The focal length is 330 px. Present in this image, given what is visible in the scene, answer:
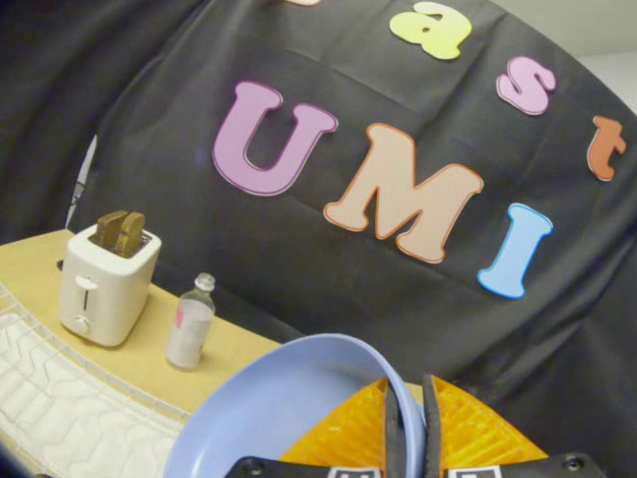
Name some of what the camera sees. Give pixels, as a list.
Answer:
- white wire dish rack [50, 395]
- small clear bottle [191, 324]
- white toaster [108, 286]
- wooden table [30, 273]
- light blue plate [264, 420]

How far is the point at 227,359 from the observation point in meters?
0.584

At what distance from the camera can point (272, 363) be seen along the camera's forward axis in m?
0.237

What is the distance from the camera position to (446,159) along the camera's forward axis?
779mm

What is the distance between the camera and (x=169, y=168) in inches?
31.78

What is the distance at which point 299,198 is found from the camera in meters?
0.802

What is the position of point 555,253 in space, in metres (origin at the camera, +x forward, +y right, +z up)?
(0.782, 0.674, -0.048)

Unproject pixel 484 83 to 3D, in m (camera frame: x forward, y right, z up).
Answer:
(0.758, 0.431, 0.514)

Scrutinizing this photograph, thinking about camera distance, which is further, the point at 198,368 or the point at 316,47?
the point at 316,47

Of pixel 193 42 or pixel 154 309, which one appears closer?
pixel 154 309

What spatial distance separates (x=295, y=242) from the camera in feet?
2.658

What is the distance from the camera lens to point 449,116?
0.779m

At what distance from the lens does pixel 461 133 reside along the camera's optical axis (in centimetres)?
77.2

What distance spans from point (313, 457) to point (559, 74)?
3.988 feet

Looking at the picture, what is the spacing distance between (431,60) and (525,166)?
0.441m

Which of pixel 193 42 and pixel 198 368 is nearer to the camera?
pixel 198 368

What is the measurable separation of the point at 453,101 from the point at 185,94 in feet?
2.421

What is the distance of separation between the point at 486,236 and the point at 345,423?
82.1cm
